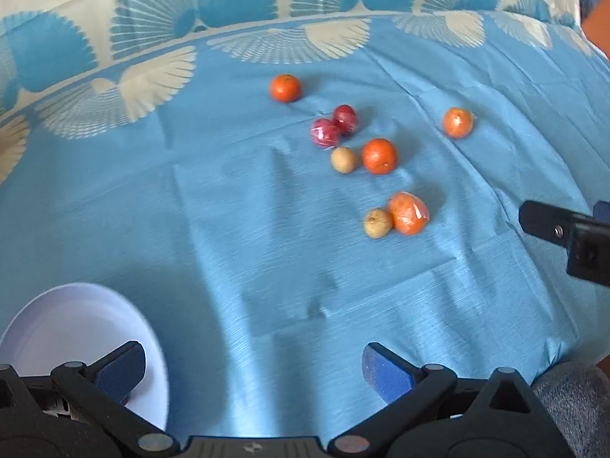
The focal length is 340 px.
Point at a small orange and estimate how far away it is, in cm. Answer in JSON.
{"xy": [286, 88], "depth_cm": 35.8}
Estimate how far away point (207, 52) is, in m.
0.437
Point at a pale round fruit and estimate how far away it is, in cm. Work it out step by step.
Location: (378, 220)
Edges: (378, 208), (378, 238)
Span in pixels = 238 − 208 = 30 px
Physical span ≈ 2.6 cm
Distance from the camera = focal length × physical span / span in pixels = 340 × 2.6 / 30 = 29.5 cm
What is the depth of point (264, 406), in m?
0.233
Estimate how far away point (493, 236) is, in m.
0.271
